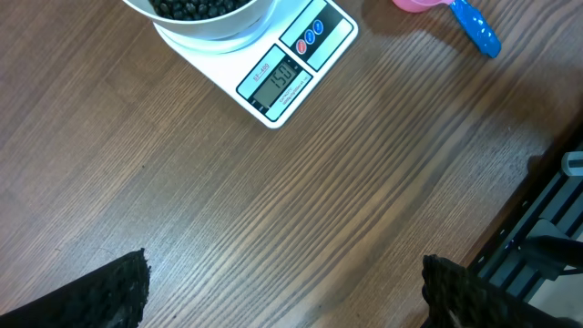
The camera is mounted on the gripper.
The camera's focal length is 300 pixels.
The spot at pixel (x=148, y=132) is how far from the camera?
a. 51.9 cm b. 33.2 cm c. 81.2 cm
b.
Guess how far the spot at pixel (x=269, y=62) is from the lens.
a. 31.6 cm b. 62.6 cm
a.
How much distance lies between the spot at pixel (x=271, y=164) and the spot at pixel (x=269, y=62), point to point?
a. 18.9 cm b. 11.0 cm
b.
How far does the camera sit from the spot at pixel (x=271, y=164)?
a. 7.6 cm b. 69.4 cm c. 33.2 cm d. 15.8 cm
c.
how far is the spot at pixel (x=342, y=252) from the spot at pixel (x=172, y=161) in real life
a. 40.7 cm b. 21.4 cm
b.
